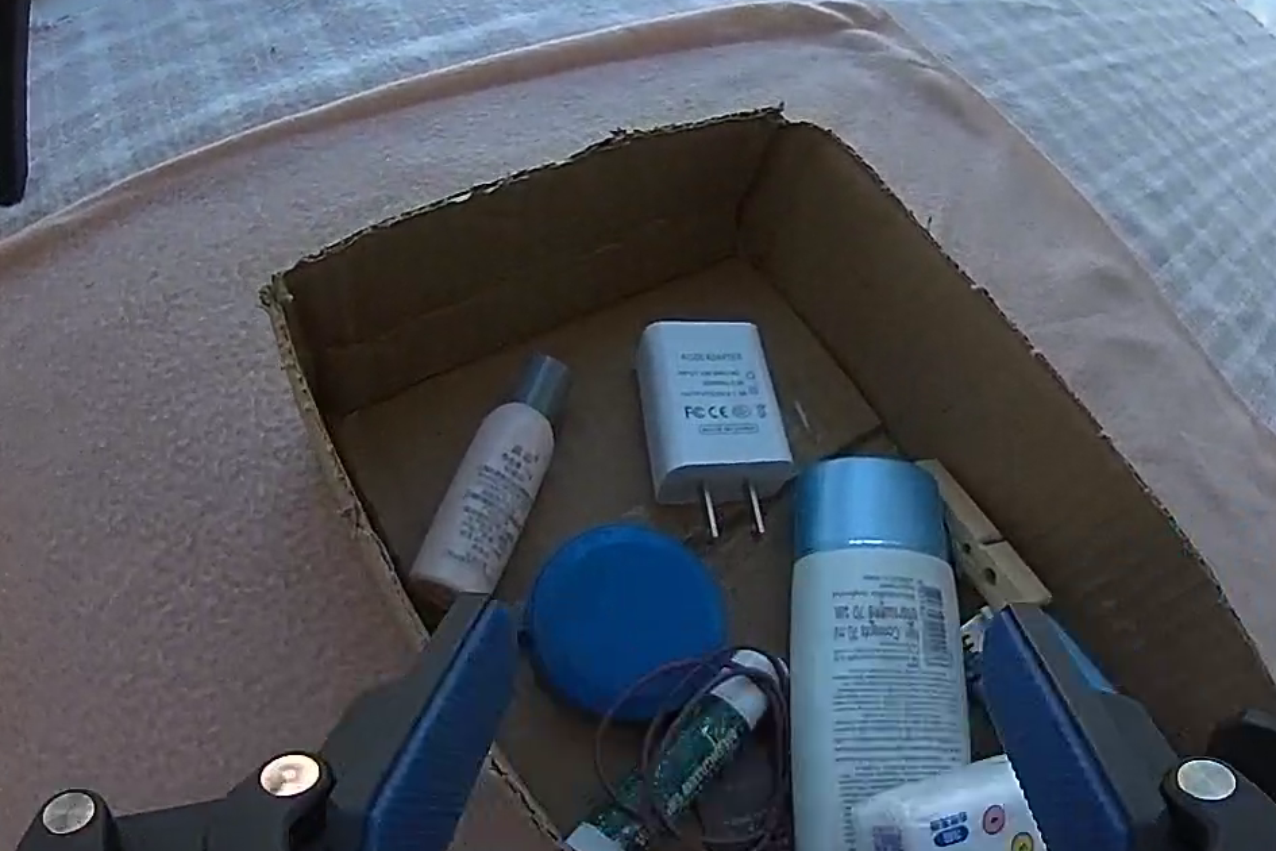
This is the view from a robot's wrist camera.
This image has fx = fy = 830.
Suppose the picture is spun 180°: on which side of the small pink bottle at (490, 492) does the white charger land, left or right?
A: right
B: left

B

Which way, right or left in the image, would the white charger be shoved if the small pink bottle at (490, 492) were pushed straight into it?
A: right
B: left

A

